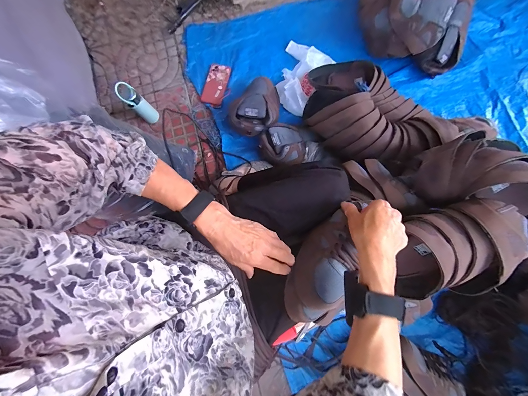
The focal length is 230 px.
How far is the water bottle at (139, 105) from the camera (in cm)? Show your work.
Edges: (116, 82), (156, 122)
True size parallel to the image plane ≈ 19.2 cm
Size in pixels = √((156 − 116)² + (122 − 82)²) = 57 px
Distance from the camera = focal length × true size ÷ size in pixels = 230 × 19.2 ÷ 57 = 77.5 cm
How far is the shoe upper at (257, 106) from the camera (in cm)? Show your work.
Edges: (275, 86), (235, 129)
True size parallel to the image plane ≈ 19.9 cm
Size in pixels = √((275 − 235)² + (129 − 86)²) = 59 px
Distance from the camera = focal length × true size ÷ size in pixels = 230 × 19.9 ÷ 59 = 77.6 cm
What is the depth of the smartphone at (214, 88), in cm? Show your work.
Edges: (224, 65), (211, 106)
True size parallel to the image plane ≈ 15.9 cm
Size in pixels = √((224 − 211)² + (106 − 65)²) = 43 px
Distance from the camera = focal length × true size ÷ size in pixels = 230 × 15.9 ÷ 43 = 85.0 cm
